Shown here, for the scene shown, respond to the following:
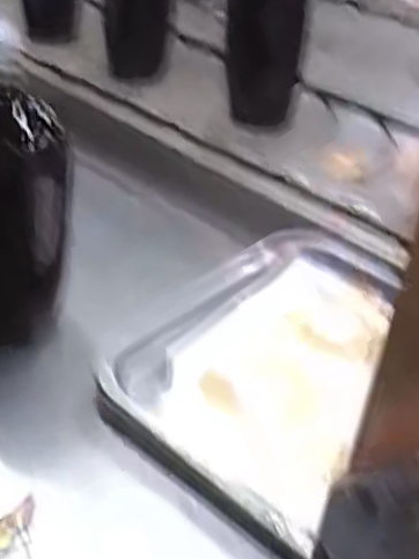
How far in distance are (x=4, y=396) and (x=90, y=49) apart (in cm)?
69.8

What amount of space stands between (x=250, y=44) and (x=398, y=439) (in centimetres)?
61.0

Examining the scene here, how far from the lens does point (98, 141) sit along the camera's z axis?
93.8cm

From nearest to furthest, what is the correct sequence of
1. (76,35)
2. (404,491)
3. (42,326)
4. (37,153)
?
(404,491) < (37,153) < (42,326) < (76,35)

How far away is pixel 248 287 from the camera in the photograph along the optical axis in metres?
0.67

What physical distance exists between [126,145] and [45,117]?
41.7 cm

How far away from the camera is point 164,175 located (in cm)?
101.1

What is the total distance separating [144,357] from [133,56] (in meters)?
0.68

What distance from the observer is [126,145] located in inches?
37.68

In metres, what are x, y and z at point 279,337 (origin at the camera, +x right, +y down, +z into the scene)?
(0.053, 0.044, 0.638)

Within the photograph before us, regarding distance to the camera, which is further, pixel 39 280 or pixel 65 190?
pixel 39 280

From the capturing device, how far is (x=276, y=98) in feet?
3.09

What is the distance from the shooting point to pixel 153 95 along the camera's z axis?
3.442 feet

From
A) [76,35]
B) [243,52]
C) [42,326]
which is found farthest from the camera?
[76,35]

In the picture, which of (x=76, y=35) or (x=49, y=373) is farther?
(x=76, y=35)

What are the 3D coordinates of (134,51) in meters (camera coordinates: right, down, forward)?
(-0.104, -0.317, 1.159)

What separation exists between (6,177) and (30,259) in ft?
0.33

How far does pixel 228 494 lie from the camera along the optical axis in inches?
19.54

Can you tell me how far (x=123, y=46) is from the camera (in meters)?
1.16

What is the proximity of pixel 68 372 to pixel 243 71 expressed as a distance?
0.46 meters

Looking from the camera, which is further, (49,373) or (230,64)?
(230,64)

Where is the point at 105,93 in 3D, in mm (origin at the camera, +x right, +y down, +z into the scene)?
(-113, -202, 901)

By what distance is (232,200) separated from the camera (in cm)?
105.9
